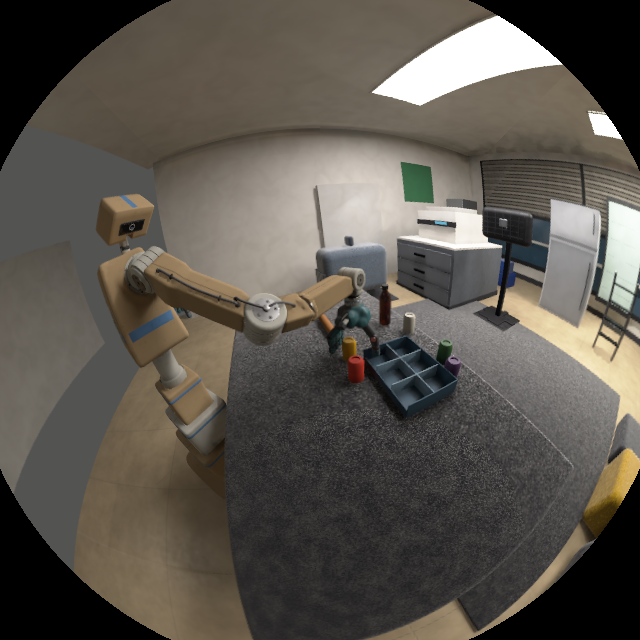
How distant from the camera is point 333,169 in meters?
3.146

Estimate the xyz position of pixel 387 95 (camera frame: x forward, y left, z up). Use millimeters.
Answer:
(1537, -874, 2908)

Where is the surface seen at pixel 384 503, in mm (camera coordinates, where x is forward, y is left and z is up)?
(332, -143, -407)

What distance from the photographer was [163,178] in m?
2.356

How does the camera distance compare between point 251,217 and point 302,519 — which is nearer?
point 302,519

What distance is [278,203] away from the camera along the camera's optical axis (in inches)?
125.61

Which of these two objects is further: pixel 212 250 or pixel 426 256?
pixel 212 250

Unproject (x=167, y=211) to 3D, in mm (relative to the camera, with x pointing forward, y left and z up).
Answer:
(2645, 2607, 1855)

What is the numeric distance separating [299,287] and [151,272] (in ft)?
11.785

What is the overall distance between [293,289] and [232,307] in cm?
354.8

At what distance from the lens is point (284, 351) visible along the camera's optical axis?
0.927m

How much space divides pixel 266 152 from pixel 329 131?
1.226 metres

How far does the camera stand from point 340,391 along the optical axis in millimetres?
678

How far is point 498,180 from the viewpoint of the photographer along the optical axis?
2982 millimetres

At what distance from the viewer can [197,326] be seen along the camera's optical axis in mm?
3206

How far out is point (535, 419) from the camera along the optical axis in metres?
0.886

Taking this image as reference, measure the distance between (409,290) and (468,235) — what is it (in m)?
1.379

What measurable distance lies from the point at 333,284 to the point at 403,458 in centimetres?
50.0

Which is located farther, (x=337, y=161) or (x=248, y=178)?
(x=337, y=161)

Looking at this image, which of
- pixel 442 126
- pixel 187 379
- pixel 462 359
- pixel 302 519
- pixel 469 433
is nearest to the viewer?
pixel 302 519

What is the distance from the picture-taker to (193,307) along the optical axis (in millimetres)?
451

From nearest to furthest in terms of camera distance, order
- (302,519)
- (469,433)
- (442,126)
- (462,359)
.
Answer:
(302,519), (469,433), (462,359), (442,126)

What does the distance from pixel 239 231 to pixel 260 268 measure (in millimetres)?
763
